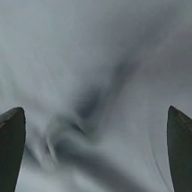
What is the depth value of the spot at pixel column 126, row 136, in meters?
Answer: 0.21m
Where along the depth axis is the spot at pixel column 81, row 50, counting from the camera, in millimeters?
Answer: 198mm
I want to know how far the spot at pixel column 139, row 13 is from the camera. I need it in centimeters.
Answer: 19cm
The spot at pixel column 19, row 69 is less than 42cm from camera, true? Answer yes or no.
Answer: Yes
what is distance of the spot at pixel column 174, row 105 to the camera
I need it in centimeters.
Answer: 20cm
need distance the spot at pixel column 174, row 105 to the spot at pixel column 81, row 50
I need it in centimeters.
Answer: 6cm
